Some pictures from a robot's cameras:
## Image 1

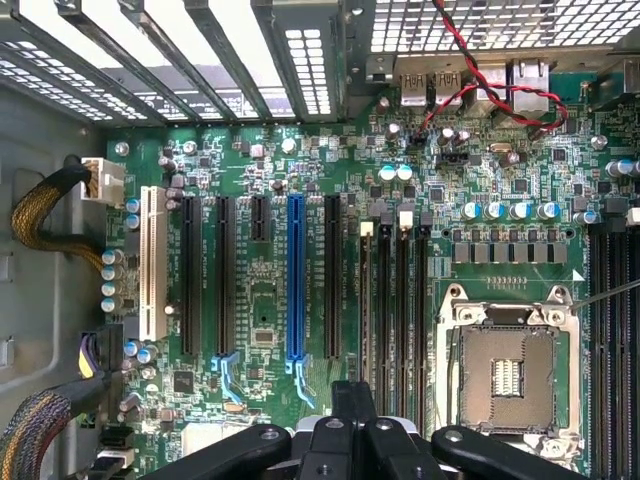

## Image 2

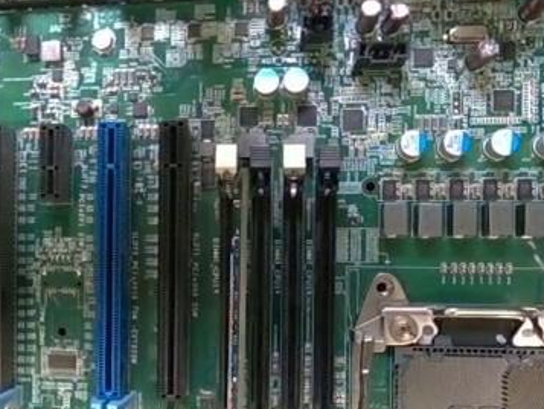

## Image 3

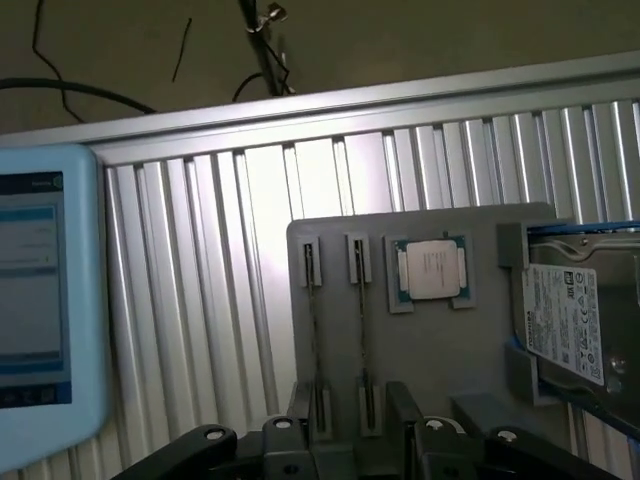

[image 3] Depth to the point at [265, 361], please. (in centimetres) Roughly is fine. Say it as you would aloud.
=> Thirty-one centimetres.
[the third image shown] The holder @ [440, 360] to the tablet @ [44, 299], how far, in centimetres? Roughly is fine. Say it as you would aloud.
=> Twenty-nine centimetres.
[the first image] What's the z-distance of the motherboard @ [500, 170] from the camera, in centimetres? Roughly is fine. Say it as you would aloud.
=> Twenty-two centimetres.
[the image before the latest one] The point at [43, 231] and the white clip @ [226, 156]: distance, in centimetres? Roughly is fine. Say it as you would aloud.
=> Seven centimetres.
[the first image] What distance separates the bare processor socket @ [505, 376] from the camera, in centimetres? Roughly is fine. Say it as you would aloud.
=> Twenty-two centimetres.
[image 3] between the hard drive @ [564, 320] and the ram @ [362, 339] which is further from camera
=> The ram.
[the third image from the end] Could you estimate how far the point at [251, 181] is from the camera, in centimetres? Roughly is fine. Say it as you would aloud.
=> Twenty-three centimetres.
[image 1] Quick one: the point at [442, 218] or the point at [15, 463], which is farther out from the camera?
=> The point at [442, 218].
